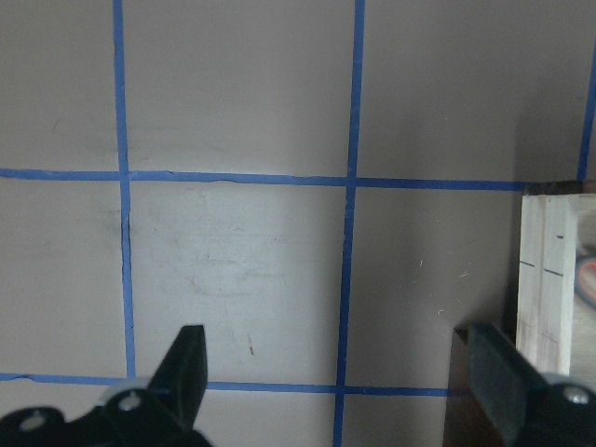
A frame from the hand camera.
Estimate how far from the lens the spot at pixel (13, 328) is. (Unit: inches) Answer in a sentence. The depth is 18.8 inches.
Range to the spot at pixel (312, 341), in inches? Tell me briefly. Roughly 18.4 inches.
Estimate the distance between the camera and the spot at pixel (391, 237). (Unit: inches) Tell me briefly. Close to 18.2 inches.
